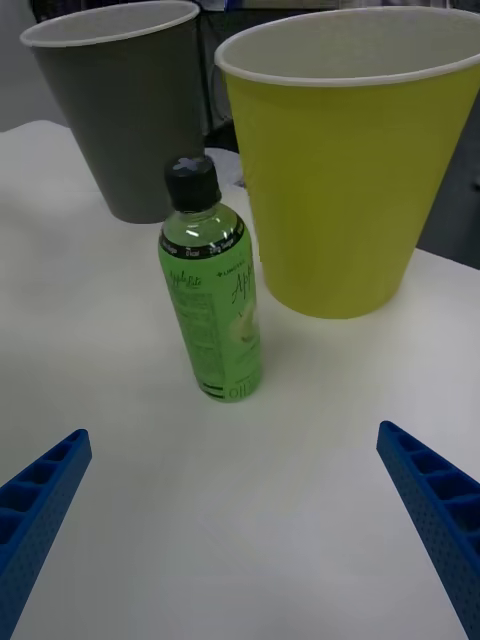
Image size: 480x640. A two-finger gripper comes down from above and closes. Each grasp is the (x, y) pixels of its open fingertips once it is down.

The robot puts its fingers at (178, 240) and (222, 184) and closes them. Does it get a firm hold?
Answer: Yes

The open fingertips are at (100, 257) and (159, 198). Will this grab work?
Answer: No

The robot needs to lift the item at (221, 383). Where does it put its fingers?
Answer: [[154, 213], [243, 211]]

